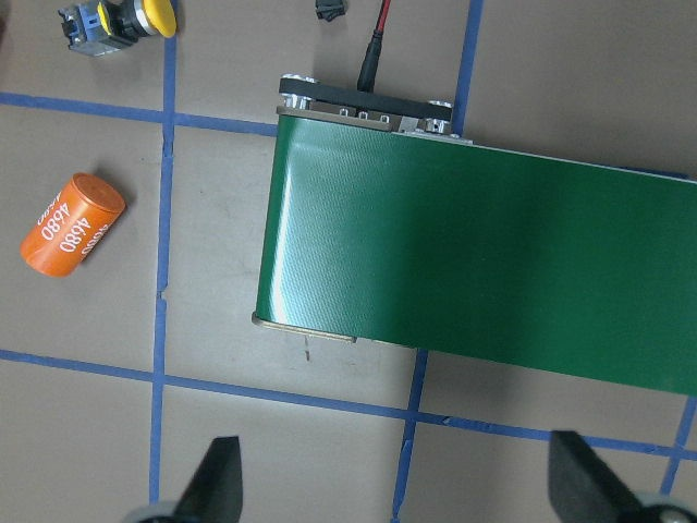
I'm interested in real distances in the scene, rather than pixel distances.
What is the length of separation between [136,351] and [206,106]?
235 mm

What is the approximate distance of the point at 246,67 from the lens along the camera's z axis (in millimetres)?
411

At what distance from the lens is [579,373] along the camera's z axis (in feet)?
1.210

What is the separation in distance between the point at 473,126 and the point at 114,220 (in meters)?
0.309

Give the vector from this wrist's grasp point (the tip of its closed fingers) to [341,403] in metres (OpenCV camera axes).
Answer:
(-0.022, 0.073, 0.311)

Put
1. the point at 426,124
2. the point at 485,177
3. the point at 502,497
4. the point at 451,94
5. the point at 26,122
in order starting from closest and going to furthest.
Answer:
the point at 485,177 < the point at 426,124 < the point at 451,94 < the point at 26,122 < the point at 502,497

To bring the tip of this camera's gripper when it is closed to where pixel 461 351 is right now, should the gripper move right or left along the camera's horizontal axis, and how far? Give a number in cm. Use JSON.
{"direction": "right", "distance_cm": 6.8}

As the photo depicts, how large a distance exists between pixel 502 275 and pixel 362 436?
0.218m

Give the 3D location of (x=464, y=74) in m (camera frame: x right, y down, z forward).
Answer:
(0.089, -0.149, 0.399)

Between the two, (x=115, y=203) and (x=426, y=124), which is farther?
(x=115, y=203)

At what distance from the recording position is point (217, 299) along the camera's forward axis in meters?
0.457

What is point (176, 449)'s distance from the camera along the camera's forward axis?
49.5 cm

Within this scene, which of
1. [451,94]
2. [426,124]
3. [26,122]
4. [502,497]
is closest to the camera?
[426,124]

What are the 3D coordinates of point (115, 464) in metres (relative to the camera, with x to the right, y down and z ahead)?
(-0.236, 0.201, 0.504)

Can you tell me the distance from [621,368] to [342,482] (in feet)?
0.902

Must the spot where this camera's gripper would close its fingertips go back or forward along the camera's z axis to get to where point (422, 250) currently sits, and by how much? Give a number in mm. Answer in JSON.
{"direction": "forward", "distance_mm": 199}

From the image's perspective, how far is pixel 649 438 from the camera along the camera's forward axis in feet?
1.493

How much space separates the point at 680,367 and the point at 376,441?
0.260 m

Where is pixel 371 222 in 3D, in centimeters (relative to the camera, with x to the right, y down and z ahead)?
(1.4, -2.9, 35.8)

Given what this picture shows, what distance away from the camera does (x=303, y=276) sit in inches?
14.53

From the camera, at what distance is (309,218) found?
360mm

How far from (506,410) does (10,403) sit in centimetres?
48.0

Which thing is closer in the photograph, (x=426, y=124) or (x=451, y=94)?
(x=426, y=124)

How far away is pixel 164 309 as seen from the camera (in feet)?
1.521

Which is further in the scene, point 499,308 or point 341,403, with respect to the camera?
point 341,403

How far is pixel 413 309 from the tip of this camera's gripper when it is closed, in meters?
0.211

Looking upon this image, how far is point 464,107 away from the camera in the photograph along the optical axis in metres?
0.405
